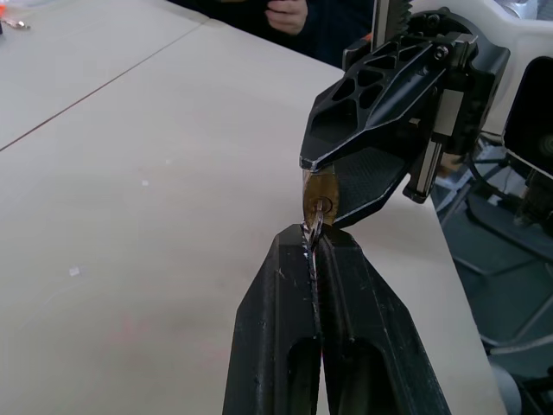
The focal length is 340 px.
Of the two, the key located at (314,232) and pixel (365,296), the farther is the key located at (314,232).
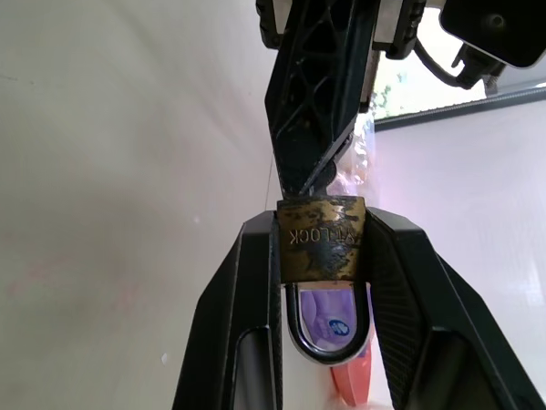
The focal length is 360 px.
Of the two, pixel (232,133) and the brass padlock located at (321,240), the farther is pixel (232,133).
